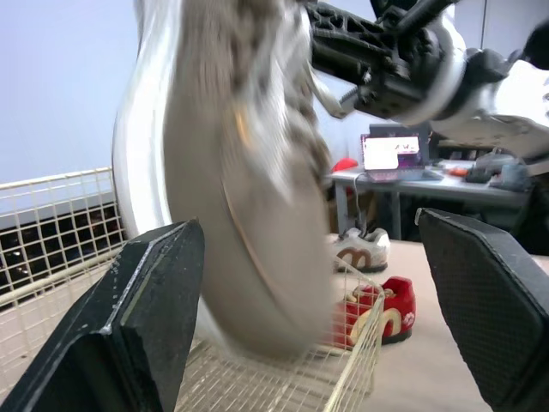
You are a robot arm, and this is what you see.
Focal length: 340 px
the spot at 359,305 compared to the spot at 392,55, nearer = the spot at 392,55
